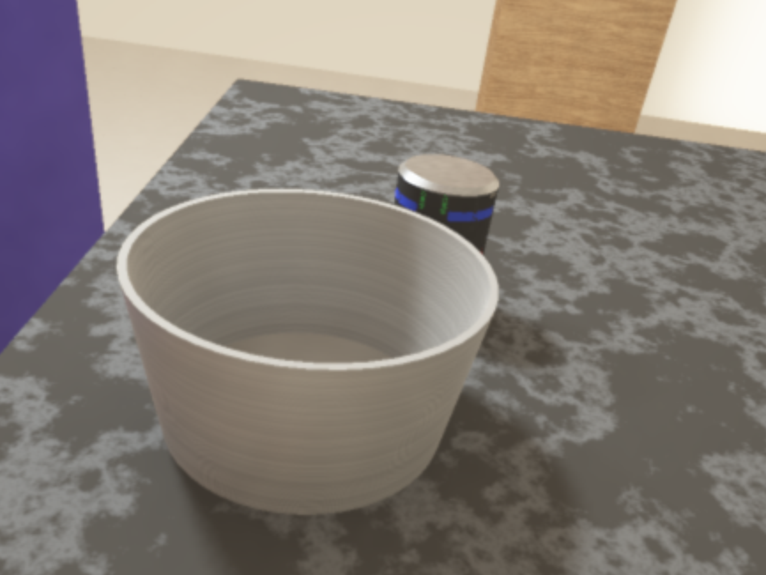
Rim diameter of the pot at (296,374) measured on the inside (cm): 18.9
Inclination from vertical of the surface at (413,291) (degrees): 8
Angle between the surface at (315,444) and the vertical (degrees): 8
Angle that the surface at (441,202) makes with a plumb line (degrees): 1
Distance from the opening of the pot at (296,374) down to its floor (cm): 10.0
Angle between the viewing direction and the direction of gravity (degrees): 61
